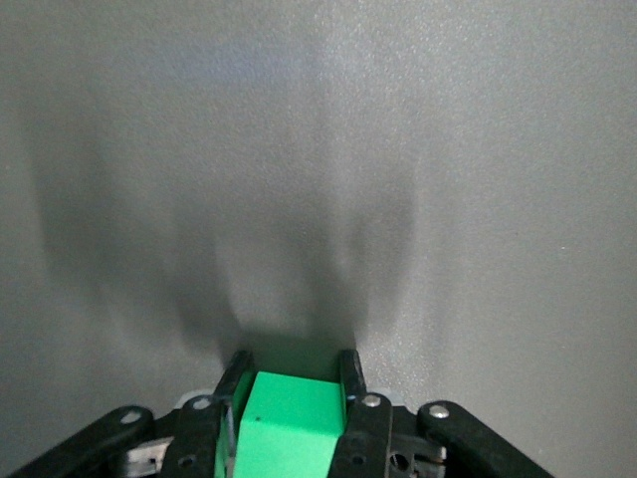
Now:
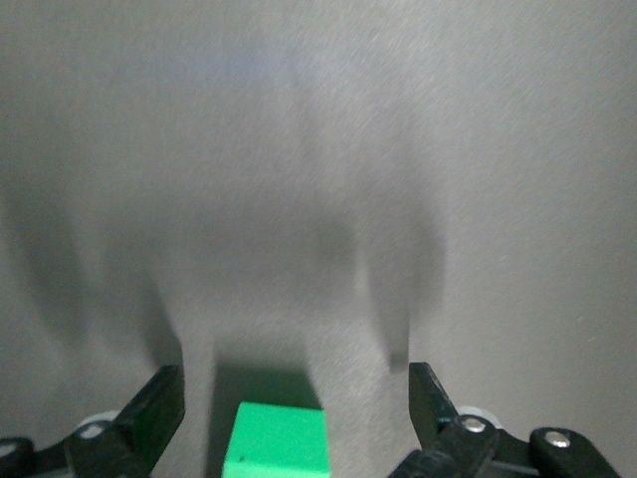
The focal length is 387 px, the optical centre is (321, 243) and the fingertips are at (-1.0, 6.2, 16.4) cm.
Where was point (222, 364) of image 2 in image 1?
[278, 347]
